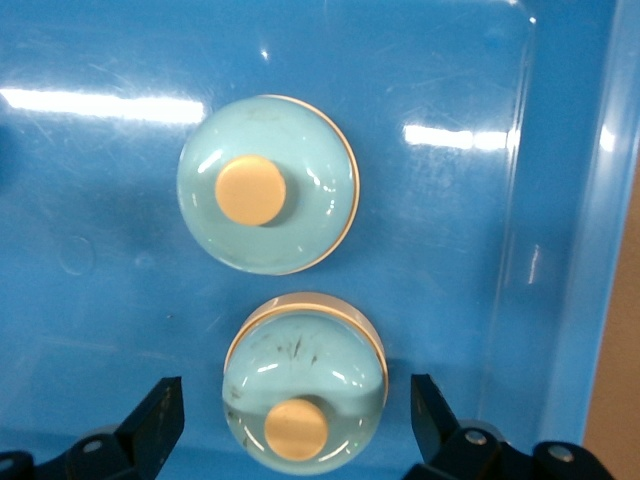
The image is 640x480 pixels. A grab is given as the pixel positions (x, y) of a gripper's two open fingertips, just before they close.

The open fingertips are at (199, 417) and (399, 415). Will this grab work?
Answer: Yes

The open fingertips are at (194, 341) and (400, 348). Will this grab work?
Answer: No

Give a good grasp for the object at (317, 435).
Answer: [[234, 414], [361, 426]]

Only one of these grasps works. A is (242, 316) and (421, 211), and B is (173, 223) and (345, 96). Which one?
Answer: B

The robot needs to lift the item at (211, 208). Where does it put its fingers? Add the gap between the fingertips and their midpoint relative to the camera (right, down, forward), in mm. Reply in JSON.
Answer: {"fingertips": [[257, 71], [287, 294]], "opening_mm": 80, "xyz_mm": [-18, -20, 140]}

